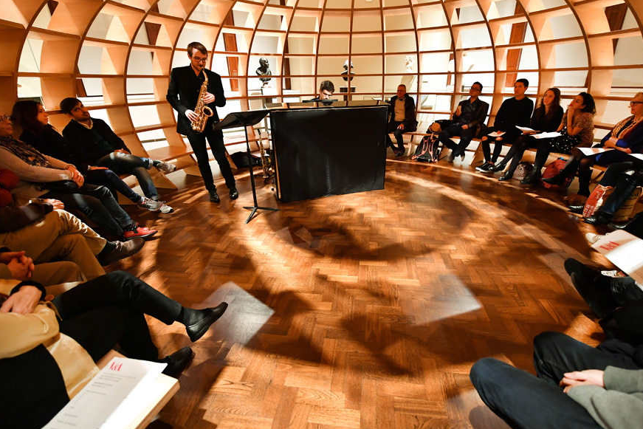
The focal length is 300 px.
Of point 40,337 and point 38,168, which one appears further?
point 38,168

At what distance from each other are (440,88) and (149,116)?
7902 mm

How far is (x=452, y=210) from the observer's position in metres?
3.34

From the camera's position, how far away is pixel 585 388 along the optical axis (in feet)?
3.02

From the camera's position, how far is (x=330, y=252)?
2.64 metres

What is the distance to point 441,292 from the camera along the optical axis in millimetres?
2104

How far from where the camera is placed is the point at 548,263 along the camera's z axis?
92.6 inches

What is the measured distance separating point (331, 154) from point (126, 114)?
2.92m

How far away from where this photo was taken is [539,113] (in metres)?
4.11

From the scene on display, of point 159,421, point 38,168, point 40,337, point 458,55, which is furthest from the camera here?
point 458,55

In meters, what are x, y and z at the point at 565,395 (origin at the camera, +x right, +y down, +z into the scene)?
(0.79, 0.58, 0.94)

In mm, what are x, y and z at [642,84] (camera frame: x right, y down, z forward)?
(6317, -2558, 5440)

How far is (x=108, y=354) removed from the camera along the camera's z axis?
49.1 inches

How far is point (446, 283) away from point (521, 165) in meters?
3.12

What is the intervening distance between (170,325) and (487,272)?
7.42 ft

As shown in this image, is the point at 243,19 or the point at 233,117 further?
the point at 243,19

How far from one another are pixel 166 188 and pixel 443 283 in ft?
12.5

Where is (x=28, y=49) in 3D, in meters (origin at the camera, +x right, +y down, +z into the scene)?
(-5.27, -2.99, 5.64)

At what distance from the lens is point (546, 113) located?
4021 millimetres

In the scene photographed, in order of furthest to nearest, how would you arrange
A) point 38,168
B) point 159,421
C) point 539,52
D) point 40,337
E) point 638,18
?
1. point 539,52
2. point 638,18
3. point 38,168
4. point 159,421
5. point 40,337

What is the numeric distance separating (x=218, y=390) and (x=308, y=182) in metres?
2.44

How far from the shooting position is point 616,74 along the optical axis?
5862 millimetres

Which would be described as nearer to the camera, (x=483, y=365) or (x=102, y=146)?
(x=483, y=365)
